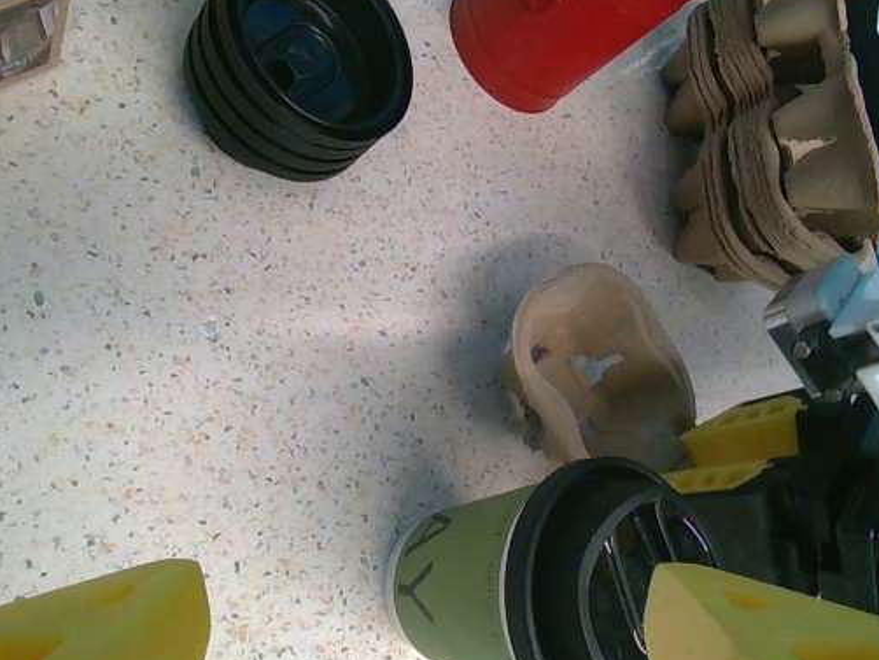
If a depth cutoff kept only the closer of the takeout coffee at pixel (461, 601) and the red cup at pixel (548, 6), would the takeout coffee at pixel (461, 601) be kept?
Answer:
yes
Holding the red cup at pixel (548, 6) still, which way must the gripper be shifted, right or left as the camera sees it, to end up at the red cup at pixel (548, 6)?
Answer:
right
